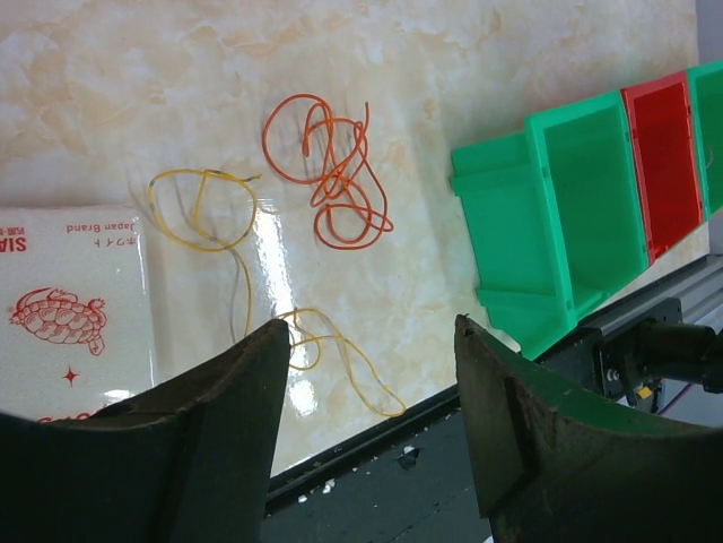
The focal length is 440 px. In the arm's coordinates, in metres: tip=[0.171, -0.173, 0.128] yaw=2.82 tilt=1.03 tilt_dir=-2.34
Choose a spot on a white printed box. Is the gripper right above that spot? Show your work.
White printed box: pixel (76, 328)
Going straight down, the gripper lands at: (248, 308)
Error right in the image: about -0.082 m
Error up in the image: about -0.003 m
Image right, in the arm's axes = (cos(yaw), sin(yaw)) = (cos(2.82), sin(2.82)) = (-0.949, 0.316)
Image up, in the arm's axes = (-sin(yaw), cos(yaw)) = (-0.316, -0.949)
Move = error right * image right + error up * image up = -0.082 * (-0.949, 0.316) + (-0.003) * (-0.316, -0.949) = (0.079, -0.023) m
Target = tip + move = (0.171, -0.173) + (0.079, -0.023) = (0.250, -0.196) m
Length of the move = sqrt(0.079^2 + (-0.023)^2) = 0.082 m
Lined up (within 0.02 m)? 0.082 >= 0.02, so no
